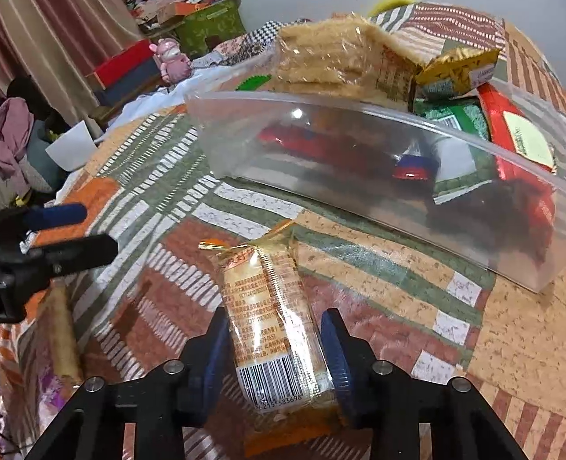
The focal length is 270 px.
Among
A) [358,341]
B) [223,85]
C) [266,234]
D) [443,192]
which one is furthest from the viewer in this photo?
[223,85]

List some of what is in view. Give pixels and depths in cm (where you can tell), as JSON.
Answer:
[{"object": "clear plastic bin", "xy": [392, 170]}, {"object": "clear-wrapped biscuit pack", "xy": [270, 307]}, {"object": "tan cracker pack", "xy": [334, 56], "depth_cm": 9.7}]

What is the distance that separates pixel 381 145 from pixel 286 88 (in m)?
0.054

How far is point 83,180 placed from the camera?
0.290 meters

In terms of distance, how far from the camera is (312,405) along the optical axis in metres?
0.084

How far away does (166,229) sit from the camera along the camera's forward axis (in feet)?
0.630

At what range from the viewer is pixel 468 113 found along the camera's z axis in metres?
0.120

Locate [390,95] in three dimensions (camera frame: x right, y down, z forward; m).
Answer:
(0.051, -0.064, 0.111)

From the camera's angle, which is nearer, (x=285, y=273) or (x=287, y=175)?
(x=285, y=273)

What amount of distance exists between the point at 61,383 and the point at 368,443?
175 millimetres

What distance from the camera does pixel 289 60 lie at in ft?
0.371

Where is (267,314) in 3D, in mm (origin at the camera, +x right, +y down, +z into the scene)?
(-6, 33, 104)

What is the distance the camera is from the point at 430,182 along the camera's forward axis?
0.113 meters

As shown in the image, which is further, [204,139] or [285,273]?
[204,139]

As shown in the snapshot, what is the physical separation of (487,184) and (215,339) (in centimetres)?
12.8

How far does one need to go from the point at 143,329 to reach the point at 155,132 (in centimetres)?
25.2

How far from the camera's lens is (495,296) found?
0.113 m

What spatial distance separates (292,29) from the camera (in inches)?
4.21
